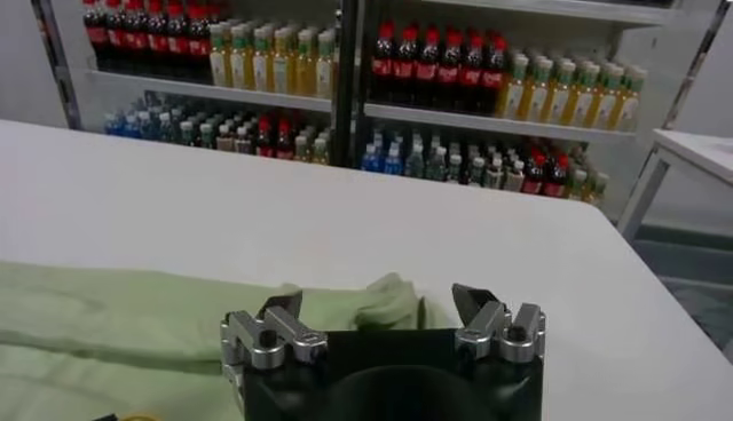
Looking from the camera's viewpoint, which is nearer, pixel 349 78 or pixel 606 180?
pixel 349 78

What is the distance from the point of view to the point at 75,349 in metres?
0.290

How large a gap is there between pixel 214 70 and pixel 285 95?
256 mm

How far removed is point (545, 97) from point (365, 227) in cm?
99.9

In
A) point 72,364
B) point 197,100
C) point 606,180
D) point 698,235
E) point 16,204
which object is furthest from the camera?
point 698,235

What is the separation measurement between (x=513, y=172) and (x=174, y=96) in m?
1.392

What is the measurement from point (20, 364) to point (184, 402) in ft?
0.417

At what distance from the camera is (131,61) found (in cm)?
130.9

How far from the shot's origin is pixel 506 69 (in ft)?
3.967

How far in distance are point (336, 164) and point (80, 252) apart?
93.7 cm

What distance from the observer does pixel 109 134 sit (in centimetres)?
139.4

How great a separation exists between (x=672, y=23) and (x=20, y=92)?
2.947 m

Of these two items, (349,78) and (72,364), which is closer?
(72,364)

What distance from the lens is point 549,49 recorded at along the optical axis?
1418mm

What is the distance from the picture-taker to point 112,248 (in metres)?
0.393

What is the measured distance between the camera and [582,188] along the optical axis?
1.296 meters

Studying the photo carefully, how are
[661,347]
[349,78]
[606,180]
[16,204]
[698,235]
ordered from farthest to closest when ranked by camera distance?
[698,235]
[606,180]
[349,78]
[16,204]
[661,347]

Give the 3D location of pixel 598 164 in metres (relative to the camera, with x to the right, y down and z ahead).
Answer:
(0.850, -0.190, 1.408)

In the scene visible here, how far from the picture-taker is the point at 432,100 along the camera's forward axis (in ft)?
4.129

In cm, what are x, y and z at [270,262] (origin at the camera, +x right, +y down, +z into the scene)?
(-10.5, 5.0, 39.9)

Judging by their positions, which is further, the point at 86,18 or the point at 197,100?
the point at 197,100

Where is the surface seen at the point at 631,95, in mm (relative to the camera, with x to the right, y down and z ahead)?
(807, -370, 1164)

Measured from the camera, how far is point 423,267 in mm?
416
